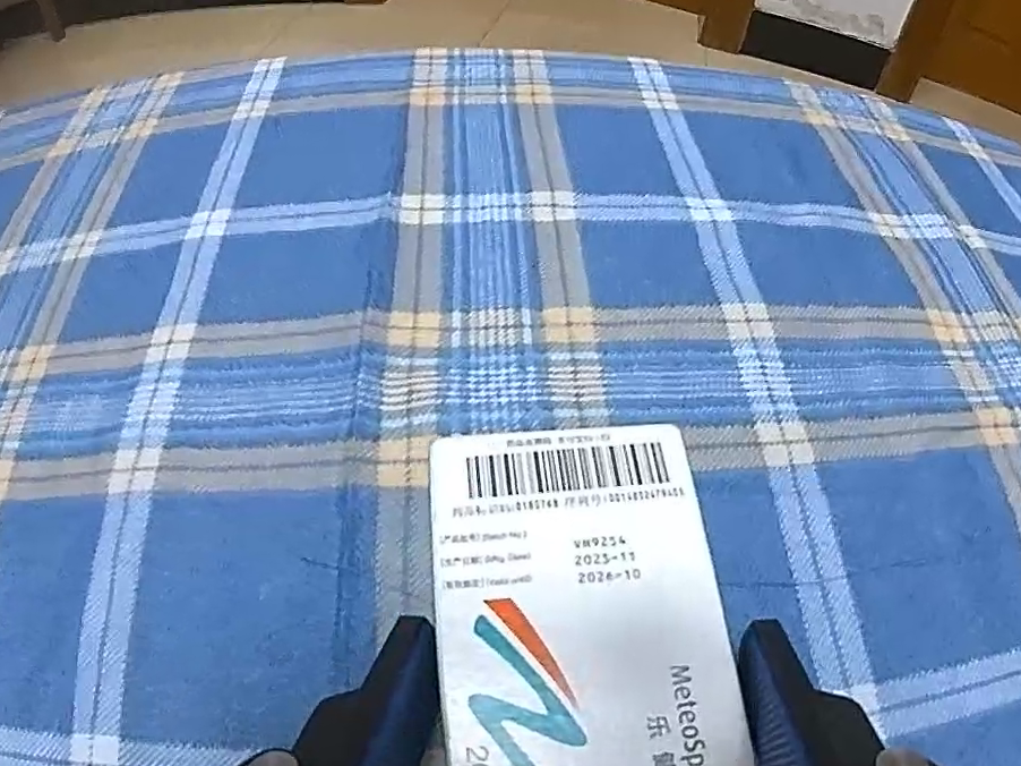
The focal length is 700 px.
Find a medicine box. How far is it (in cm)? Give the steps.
Location: (588, 670)
Opposite edges: (439, 696), (731, 649)
Size in the image = sqrt((731 - 439)^2 + (696 - 649)^2) = 296 px
Actual size: about 4.9 cm
Depth = focal length * actual size / size in the image = 700 * 4.9 / 296 = 11.6 cm
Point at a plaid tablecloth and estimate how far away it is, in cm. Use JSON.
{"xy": [271, 296], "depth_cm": 16.4}
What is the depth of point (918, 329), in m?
0.19
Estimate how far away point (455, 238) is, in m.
0.18
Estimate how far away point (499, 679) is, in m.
0.11
